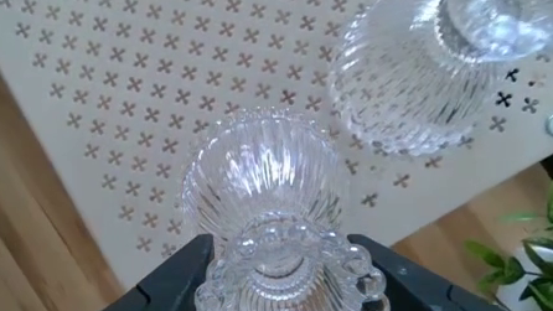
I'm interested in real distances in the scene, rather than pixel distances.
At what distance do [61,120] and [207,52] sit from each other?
73 millimetres

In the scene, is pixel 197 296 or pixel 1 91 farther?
pixel 1 91

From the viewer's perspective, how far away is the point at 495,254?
0.262m

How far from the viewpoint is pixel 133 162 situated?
0.575ft

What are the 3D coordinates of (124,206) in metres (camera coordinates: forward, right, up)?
(0.174, -0.068, -0.023)

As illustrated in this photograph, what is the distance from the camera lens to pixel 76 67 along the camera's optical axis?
178 mm

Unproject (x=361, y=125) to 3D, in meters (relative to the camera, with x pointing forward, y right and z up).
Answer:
(0.176, 0.036, 0.012)

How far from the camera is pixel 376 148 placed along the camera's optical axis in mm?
178

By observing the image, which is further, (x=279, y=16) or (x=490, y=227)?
(x=490, y=227)

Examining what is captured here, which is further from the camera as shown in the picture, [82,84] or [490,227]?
[490,227]

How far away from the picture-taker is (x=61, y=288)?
0.322 meters

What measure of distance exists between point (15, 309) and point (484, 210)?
402 mm

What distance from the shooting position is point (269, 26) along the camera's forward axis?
0.182 meters

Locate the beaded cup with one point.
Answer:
(280, 283)

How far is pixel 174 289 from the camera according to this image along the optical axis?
0.070 m

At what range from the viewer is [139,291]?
0.226ft

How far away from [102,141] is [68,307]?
8.73 inches

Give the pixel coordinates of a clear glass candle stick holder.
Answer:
(265, 207)

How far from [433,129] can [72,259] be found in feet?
0.980
